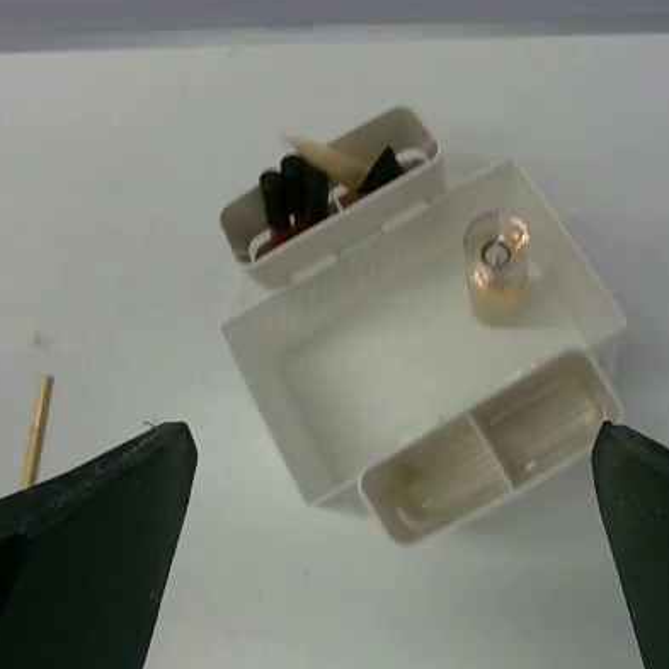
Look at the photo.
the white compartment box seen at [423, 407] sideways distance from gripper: right by 2 centimeters
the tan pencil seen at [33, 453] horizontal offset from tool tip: left by 26 centimeters
